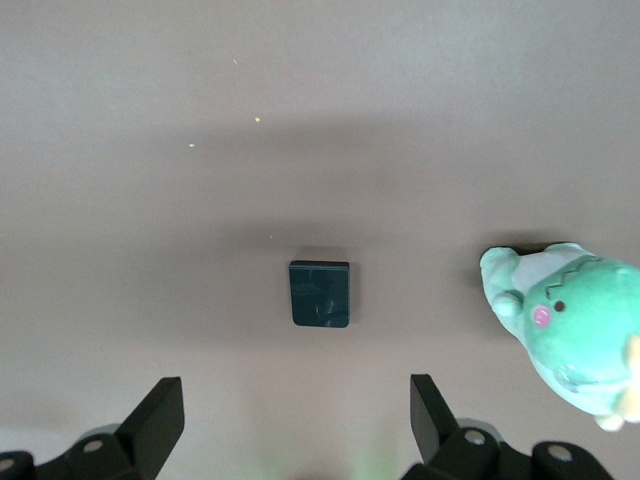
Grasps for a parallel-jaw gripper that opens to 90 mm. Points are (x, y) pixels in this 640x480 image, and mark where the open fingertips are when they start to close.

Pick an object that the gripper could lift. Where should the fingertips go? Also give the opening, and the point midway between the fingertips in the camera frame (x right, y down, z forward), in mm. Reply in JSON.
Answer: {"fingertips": [[285, 291], [358, 294]], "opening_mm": 90, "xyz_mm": [-1, 63, 476]}

